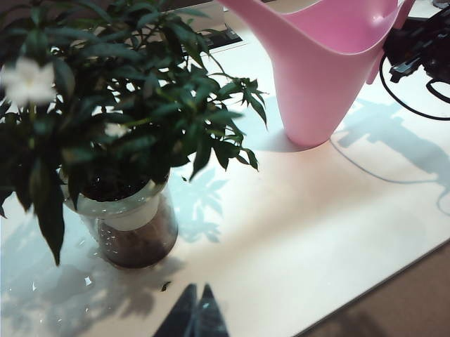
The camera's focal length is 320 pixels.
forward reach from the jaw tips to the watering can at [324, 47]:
33.0 cm
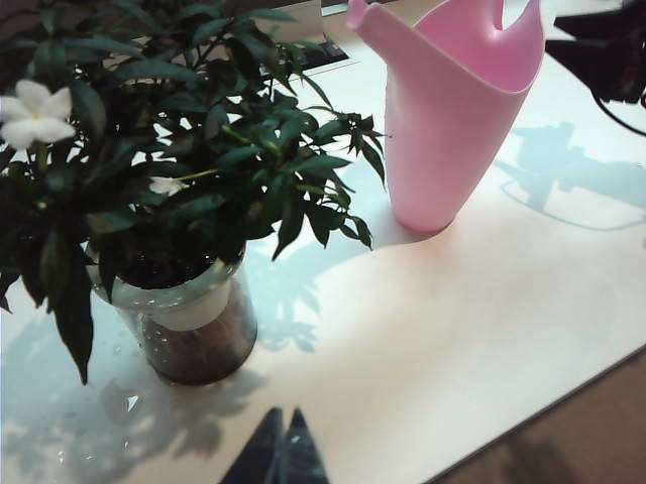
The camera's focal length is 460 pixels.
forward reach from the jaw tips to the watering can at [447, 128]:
30.2 cm
